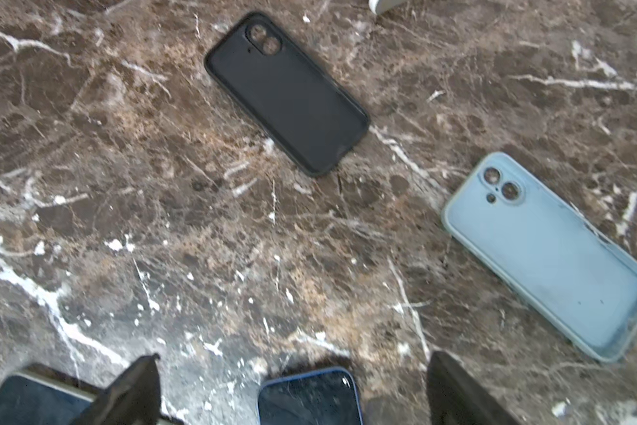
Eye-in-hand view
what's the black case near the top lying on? a brown marbled surface
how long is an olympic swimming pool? An Olympic swimming pool is 50 m long.
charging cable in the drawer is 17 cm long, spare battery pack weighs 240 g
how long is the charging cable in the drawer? The charging cable in the drawer is 17 cm long.
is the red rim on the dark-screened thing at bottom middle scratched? its rim is blue, not red
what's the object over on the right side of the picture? a light blue phone case
With depth held fixed, what translation aligns the gripper with the empty black phone case at (287, 93) in centimeters? Left 0.2 cm, up 2.6 cm
